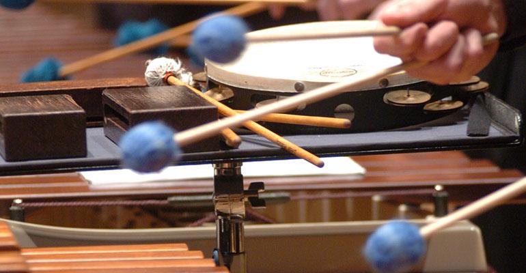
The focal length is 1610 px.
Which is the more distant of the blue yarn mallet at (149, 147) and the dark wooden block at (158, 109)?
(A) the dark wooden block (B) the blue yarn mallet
A
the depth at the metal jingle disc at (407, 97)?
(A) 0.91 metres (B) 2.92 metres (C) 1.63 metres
C
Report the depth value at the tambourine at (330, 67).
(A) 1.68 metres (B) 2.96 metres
A
